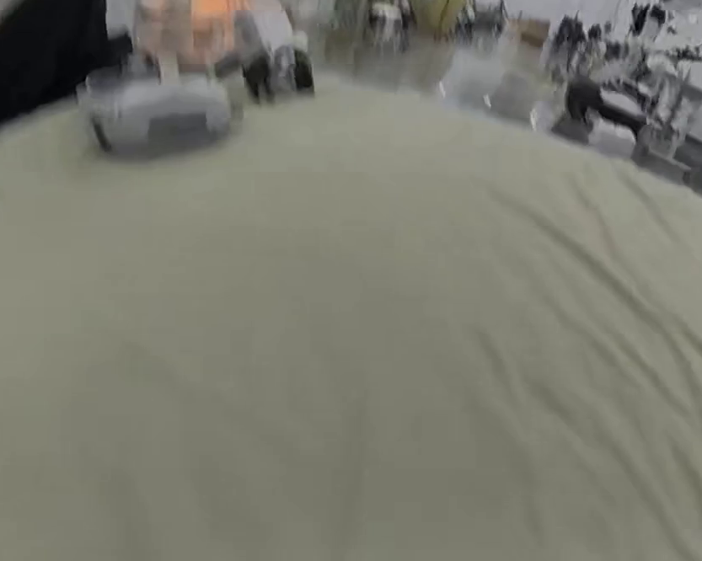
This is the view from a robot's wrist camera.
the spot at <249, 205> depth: 46.3 centimeters
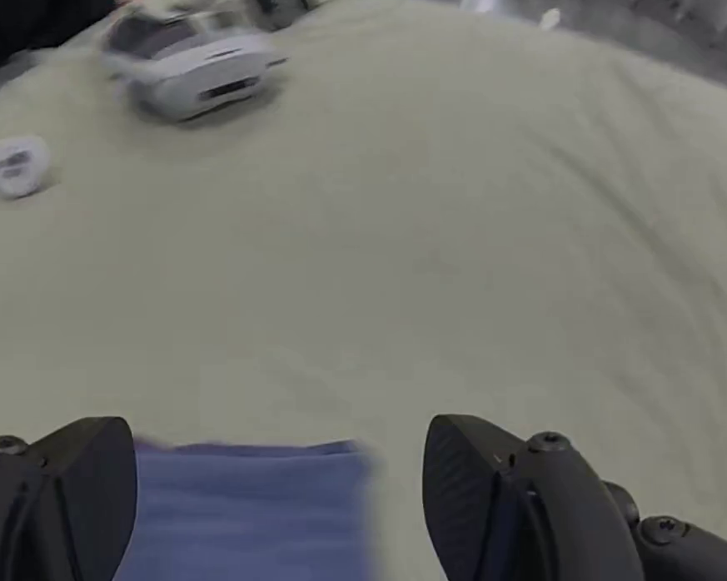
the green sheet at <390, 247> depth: 45.3 centimeters
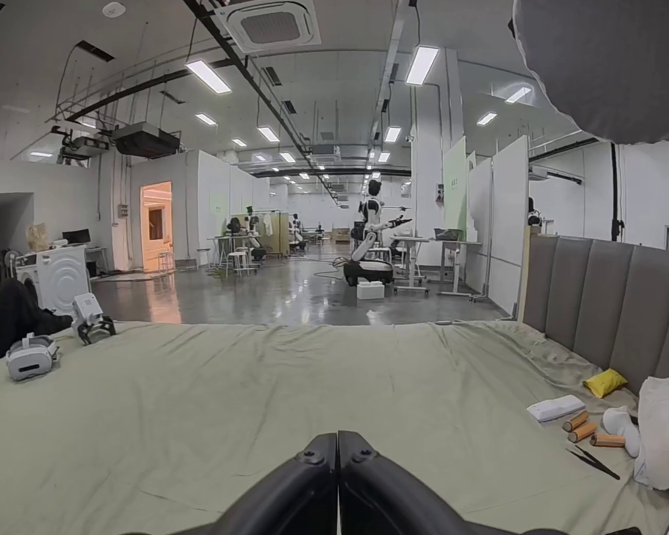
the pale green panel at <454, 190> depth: 389.1 centimeters
